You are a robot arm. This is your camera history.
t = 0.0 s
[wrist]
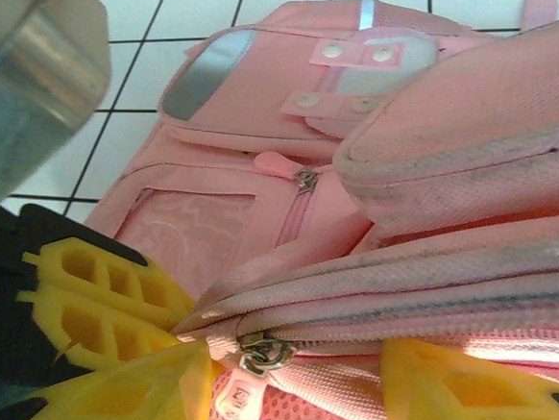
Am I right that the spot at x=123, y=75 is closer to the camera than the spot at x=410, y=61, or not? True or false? False
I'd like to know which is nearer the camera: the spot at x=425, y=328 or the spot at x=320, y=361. spot at x=425, y=328
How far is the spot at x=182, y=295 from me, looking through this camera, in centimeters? 12.8
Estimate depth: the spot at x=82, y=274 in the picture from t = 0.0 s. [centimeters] 10.8
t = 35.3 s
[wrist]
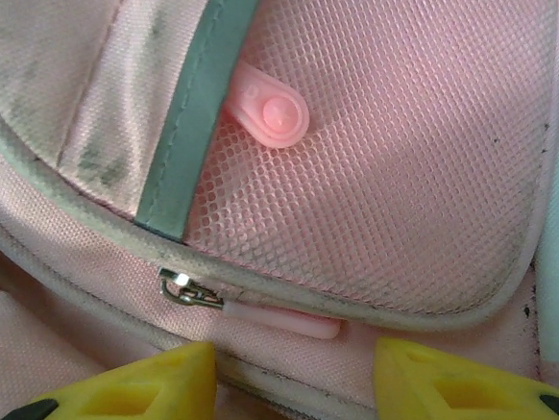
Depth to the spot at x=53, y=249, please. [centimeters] 8.9
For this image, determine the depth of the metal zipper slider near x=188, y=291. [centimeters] 8.6
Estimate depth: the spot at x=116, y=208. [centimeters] 8.0
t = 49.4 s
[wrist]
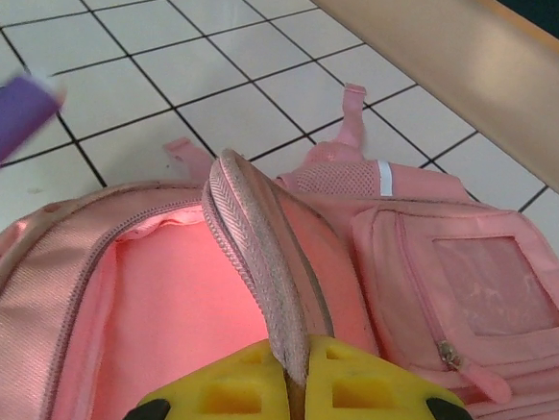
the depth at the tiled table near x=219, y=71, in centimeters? 44.5
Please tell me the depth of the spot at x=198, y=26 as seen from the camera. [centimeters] 49.3
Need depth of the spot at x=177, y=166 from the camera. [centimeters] 35.2
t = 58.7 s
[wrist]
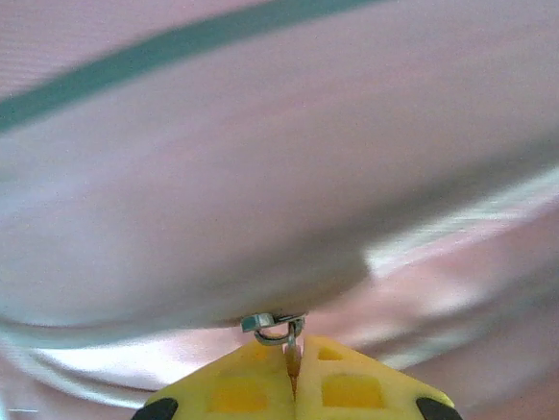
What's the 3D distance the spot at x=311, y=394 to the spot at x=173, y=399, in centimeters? 2.4
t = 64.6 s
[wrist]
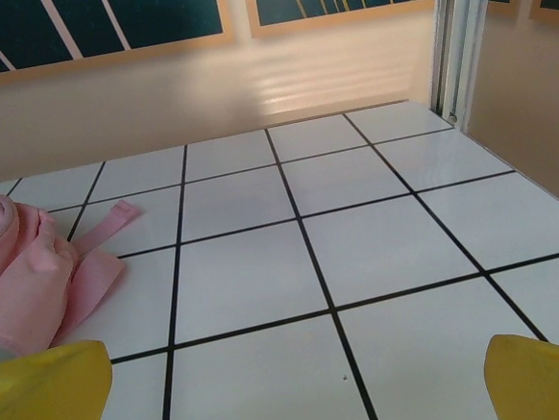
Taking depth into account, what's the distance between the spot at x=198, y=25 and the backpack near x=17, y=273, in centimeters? 32.3
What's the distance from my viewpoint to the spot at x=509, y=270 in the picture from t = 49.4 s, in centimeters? 28.7
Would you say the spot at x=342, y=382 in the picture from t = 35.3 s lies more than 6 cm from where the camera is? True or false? True
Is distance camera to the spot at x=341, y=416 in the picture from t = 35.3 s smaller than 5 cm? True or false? False
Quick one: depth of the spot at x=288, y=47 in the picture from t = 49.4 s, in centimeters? 49.8
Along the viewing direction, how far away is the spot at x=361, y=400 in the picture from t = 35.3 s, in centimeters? 9.2
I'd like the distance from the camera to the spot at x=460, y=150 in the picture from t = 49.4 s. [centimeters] 43.4
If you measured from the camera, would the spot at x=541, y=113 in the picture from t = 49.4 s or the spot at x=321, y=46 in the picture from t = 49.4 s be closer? spot at x=541, y=113 in the picture from t = 49.4 s
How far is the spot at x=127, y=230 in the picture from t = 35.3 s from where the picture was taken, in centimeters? 7.8
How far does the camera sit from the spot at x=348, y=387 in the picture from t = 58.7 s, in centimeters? 7.0
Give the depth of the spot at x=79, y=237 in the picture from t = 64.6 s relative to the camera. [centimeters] 33.6
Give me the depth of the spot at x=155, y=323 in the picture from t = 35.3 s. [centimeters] 9.2
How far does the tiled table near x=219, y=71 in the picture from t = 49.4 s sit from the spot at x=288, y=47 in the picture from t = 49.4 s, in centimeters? 11.0
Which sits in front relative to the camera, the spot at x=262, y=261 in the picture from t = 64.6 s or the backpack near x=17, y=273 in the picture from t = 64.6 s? backpack near x=17, y=273 in the picture from t = 64.6 s
